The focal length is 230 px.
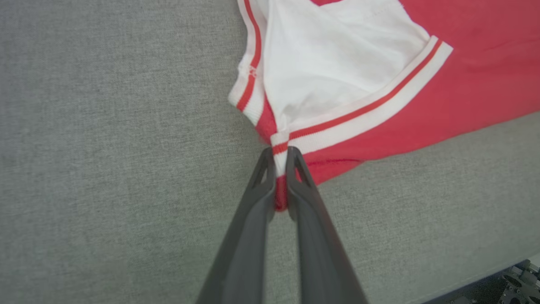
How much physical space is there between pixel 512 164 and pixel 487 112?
4.6 centimetres

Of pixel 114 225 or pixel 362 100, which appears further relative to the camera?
pixel 362 100

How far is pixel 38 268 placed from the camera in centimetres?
11.3

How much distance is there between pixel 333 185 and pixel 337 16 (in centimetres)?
11.0

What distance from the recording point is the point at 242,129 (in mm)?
133

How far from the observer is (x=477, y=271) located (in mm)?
152

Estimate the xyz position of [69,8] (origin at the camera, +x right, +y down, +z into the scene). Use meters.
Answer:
(-0.124, -0.088, 0.128)

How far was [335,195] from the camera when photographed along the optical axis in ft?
0.451

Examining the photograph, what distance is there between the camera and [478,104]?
0.156m

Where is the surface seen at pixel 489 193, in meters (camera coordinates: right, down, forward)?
(0.160, 0.031, 0.156)

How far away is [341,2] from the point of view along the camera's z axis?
144mm

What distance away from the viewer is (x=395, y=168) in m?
0.145

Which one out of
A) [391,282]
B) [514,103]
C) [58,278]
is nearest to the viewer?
[58,278]

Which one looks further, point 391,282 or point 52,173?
point 391,282

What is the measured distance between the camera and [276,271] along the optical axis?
0.426 feet

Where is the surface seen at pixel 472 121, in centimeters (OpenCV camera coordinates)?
(14.9, -2.2, 15.6)

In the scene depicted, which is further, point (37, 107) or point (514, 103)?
point (514, 103)

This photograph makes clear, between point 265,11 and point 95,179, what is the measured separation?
0.458 feet

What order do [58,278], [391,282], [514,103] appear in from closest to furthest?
[58,278]
[391,282]
[514,103]

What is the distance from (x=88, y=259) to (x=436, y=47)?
25.5 cm

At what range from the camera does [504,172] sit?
0.523ft

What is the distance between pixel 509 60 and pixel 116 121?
286 millimetres

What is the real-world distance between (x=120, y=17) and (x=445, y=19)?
22.7 centimetres
